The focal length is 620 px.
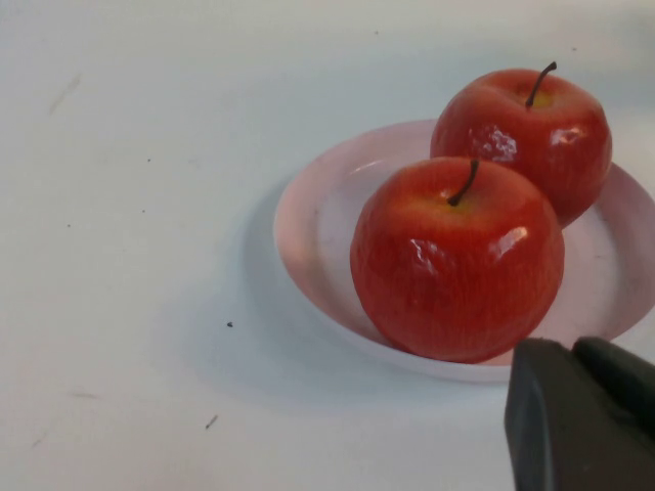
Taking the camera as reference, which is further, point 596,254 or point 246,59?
point 246,59

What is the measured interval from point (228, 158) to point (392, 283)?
0.195 meters

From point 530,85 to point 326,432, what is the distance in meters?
0.174

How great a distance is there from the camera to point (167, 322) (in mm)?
287

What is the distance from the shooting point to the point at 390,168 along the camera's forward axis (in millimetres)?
366

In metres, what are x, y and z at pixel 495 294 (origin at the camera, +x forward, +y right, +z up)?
(0.217, 0.060, -0.012)

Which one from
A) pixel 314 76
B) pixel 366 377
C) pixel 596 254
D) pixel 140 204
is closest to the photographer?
pixel 366 377

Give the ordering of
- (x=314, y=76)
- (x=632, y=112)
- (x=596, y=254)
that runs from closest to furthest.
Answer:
(x=596, y=254)
(x=632, y=112)
(x=314, y=76)

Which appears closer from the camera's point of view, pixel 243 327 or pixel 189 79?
pixel 243 327

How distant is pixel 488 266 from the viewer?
8.40 inches

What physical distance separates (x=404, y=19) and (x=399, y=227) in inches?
14.53

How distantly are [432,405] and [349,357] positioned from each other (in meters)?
0.041

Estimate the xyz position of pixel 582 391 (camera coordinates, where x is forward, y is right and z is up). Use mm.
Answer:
(89, 37, -19)

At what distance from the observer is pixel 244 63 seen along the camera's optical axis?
0.481 m

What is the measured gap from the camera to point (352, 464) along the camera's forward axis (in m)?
0.232

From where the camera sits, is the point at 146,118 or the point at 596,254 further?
the point at 146,118

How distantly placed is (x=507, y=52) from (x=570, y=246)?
226 mm

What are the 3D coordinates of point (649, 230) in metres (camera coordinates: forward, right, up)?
(0.304, 0.158, 0.014)

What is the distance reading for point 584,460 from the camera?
71mm

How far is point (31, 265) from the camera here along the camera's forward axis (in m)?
0.319

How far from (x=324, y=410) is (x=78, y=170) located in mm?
230

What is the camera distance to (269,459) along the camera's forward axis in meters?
0.235

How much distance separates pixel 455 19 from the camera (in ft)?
1.736
